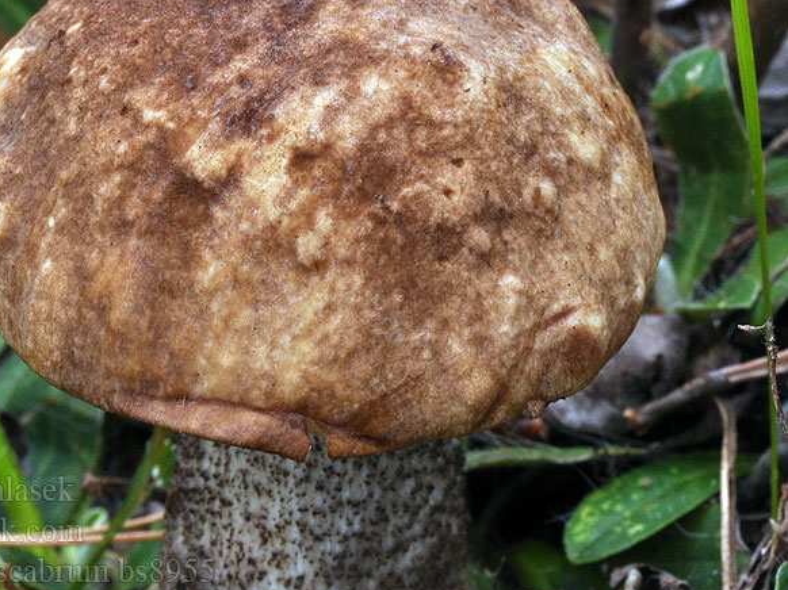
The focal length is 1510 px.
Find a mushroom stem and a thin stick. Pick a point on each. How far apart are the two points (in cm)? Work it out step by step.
Mushroom stem: at (314, 521), depth ~ 16.3 cm
Thin stick: at (56, 540), depth ~ 17.7 cm
Offset across the image ~ 3.1 cm
Depth offset = 17.7 - 16.3 = 1.4 cm
Distance = sqrt(offset across the image**2 + depth offset**2) = sqrt(3.1**2 + 1.4**2) = 3.4 cm
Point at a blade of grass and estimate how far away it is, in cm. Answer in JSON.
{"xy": [758, 161], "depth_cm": 15.2}
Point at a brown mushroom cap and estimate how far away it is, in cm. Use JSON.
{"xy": [308, 177], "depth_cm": 14.0}
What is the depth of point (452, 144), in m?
0.14
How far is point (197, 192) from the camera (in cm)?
14.1
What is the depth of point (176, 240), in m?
0.14
